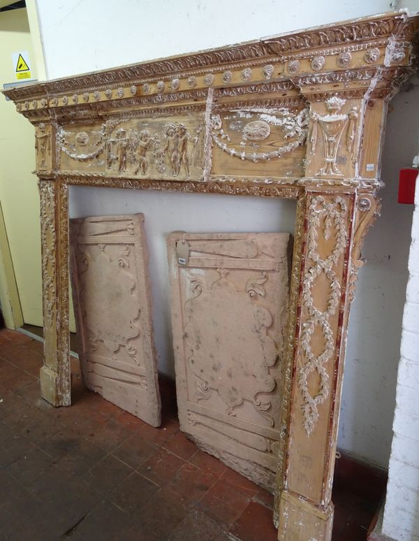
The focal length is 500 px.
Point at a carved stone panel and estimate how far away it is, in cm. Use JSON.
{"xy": [230, 344], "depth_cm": 199.1}
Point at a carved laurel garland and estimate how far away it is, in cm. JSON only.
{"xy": [317, 315], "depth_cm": 161.2}
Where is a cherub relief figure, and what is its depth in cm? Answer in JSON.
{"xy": [177, 148], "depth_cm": 183.7}
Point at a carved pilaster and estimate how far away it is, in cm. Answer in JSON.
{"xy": [56, 291], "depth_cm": 238.6}
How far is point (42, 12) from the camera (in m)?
2.249
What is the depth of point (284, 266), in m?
1.801
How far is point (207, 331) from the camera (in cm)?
205.1
